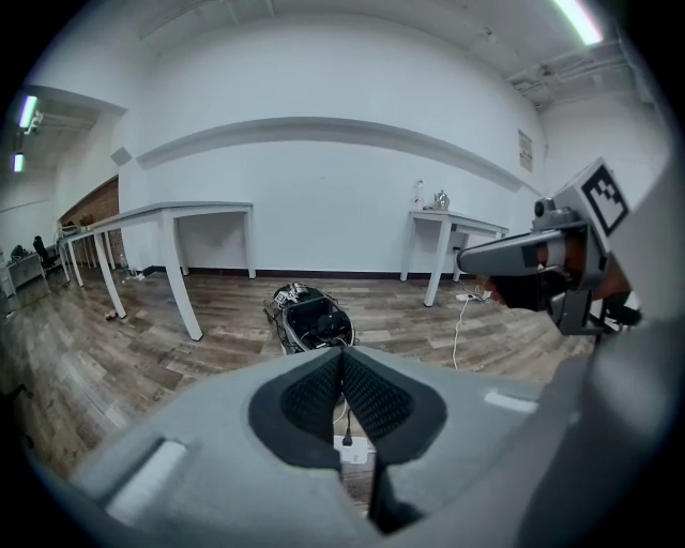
[request] Please compare the surface at 459,322 and the surface at 456,250 and say which is nearer to the camera.
[reply] The surface at 459,322, I think.
[request] Please compare the surface at 469,227 and the surface at 276,212 and say which is nearer to the camera.
[reply] The surface at 469,227, I think.
[request] Please compare the surface at 443,157 and the surface at 387,361 and say which is nearer to the camera.
[reply] The surface at 387,361, I think.
